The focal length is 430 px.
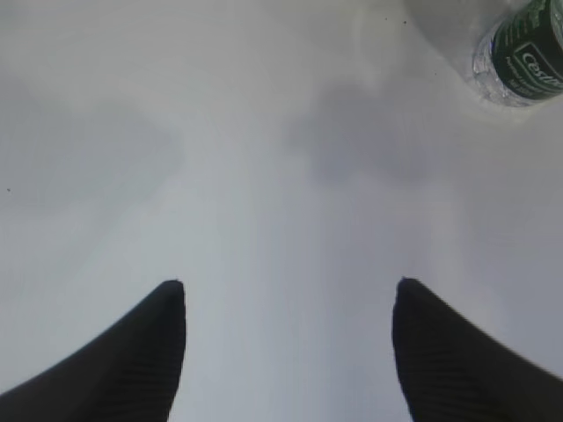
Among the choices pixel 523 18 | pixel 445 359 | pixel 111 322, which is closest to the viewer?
pixel 445 359

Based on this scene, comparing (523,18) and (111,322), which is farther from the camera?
(111,322)

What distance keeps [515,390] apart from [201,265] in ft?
0.751

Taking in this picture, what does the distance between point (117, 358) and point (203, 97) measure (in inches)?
8.90

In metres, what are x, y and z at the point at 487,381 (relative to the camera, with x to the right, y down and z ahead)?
(0.034, 0.031, 0.072)

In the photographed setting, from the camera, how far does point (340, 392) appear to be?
28.3cm

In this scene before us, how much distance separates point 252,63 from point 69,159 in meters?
0.133

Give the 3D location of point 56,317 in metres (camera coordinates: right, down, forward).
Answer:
(-0.140, 0.075, 0.271)

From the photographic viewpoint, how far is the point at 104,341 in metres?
0.086

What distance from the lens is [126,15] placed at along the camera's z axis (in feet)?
0.928

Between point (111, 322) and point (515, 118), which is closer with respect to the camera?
point (111, 322)

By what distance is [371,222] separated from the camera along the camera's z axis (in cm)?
28.9

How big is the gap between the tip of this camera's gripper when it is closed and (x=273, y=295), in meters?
0.165

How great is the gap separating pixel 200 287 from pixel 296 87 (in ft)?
0.478

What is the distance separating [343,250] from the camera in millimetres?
287

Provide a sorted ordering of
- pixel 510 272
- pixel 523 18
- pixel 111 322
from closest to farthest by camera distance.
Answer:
1. pixel 523 18
2. pixel 111 322
3. pixel 510 272

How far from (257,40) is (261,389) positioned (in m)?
0.228

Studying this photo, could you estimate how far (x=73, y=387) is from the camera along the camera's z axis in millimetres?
70

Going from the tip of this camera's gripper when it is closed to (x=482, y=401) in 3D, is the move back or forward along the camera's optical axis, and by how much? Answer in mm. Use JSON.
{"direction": "back", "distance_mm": 49}

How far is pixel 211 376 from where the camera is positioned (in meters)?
0.277

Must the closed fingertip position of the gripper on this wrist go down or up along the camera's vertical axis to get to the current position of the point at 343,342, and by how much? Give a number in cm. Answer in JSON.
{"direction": "down", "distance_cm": 6.4}

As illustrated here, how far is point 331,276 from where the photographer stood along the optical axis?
0.286 meters

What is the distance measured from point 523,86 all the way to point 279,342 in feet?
0.715

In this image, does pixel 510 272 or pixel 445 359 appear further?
pixel 510 272

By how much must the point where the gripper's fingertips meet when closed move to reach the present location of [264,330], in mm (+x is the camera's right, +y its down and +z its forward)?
(-13, 55, 161)

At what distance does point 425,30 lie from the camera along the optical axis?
298 millimetres

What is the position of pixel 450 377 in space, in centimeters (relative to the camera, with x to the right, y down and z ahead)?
(3.3, 3.5, 8.4)
